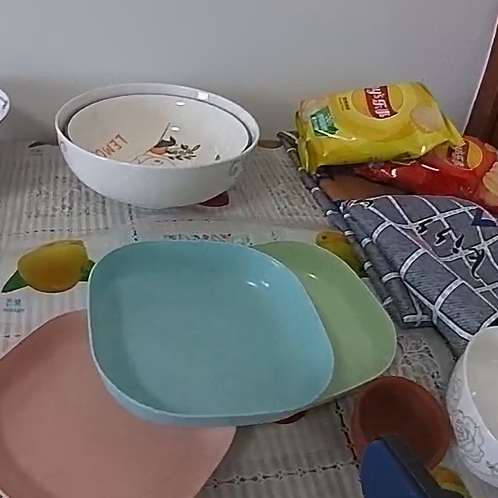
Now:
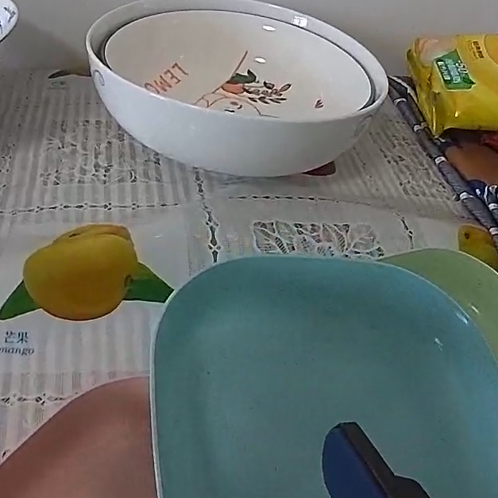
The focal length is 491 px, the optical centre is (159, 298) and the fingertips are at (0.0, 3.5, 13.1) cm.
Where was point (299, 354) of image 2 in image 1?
[177, 294]
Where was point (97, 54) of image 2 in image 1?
[62, 131]
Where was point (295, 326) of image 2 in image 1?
[176, 280]
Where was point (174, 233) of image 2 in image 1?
[112, 243]
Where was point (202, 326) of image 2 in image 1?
[117, 279]
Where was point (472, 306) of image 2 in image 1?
[309, 274]
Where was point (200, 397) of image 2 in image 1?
[118, 314]
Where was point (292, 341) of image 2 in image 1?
[174, 288]
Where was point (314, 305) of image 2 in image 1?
[186, 267]
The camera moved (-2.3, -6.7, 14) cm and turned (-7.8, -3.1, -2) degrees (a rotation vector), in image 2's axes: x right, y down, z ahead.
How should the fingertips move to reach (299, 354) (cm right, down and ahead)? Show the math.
In image 1: (177, 294)
Lens distortion: small
With the camera's turn undone = (177, 294) rotated by (7.8, 3.1, 2) degrees = (205, 228)
Parallax in y = 228 − 354 = -126 px
Pixels from centre = 228 − 298 = -70 px
Depth = (focal length × move down − pixels from centre × move ahead) ÷ parallax = (491 × (-6.7) − (-70) × 14) ÷ (-126) = (-3289.7 − (-980)) ÷ (-126) = -2309.7 ÷ (-126) = 18.3 cm
Right of the camera ≈ 5.4 cm
Down from the camera ≈ 2.1 cm
Offset = (right, down, depth) − fingertips = (5.4, 2.1, 18.3) − (0.0, 3.5, 13.1) = (5.4, -1.4, 5.2) cm
If I closed now, would that point be between the fingertips? no
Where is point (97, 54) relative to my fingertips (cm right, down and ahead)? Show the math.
In image 1: (62, 131)
Lens distortion: too large to triangulate
Depth by eye ≈ 28.2 cm
Right of the camera ≈ -3.9 cm
Down from the camera ≈ -15.5 cm
Offset = (right, down, depth) − fingertips = (-3.9, -15.5, 28.2) − (0.0, 3.5, 13.1) = (-3.9, -19.0, 15.1) cm
If I closed now, would that point be between the fingertips? no
